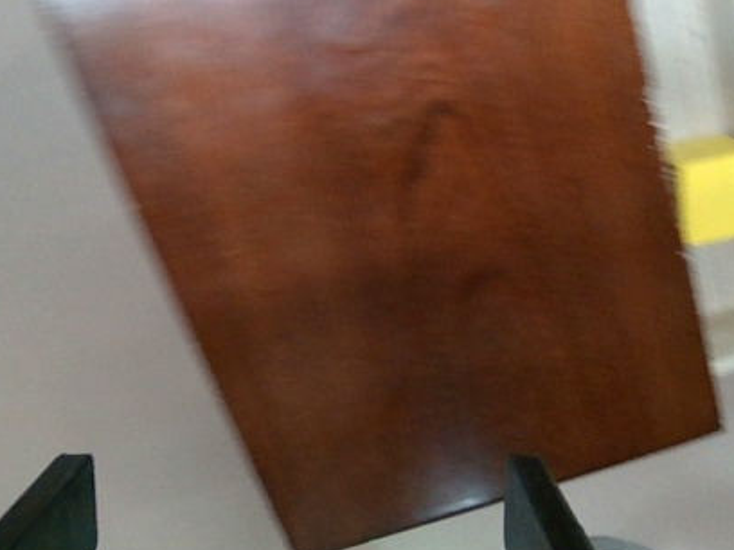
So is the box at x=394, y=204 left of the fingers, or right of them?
right

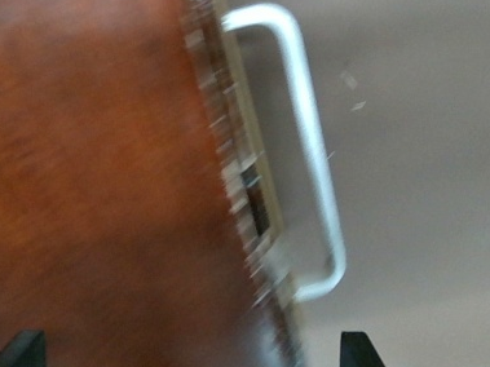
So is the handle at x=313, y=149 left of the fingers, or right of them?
right

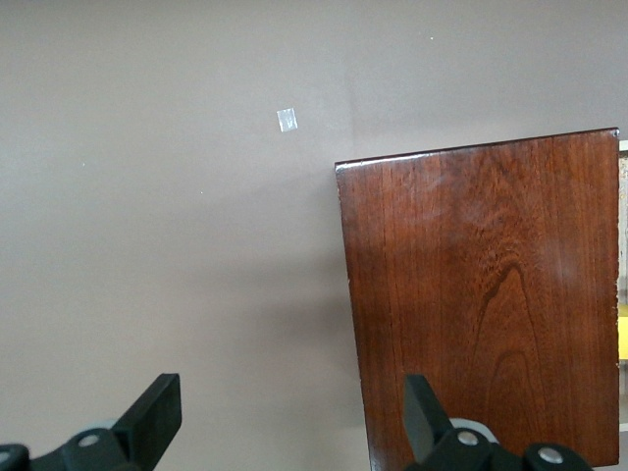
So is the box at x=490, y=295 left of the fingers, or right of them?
right

